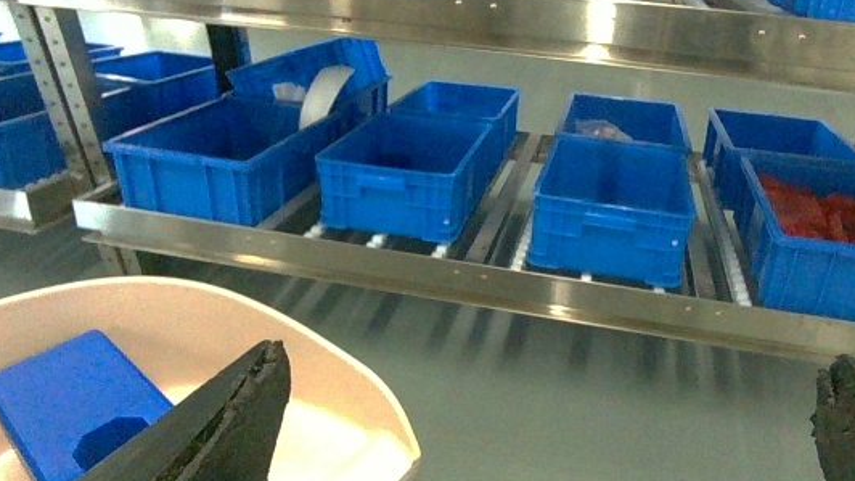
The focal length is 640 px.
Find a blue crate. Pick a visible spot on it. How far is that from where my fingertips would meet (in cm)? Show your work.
Where the fingertips would meet: at (551, 368), depth ≈ 10.1 cm
Blue crate: at (616, 211), depth ≈ 127.3 cm
Ahead = object depth − fingertip depth = 127.3 − 10.1 = 117.2 cm
Right of the fingertips ≈ 23.3 cm
Down from the fingertips ≈ -4.7 cm
Total distance = √(ahead² + right² + down²) = √(117.2² + 23.3² + (-4.7)²) = 119.6 cm
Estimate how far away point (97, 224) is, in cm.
141.9
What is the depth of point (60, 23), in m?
1.373
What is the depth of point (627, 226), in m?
1.286
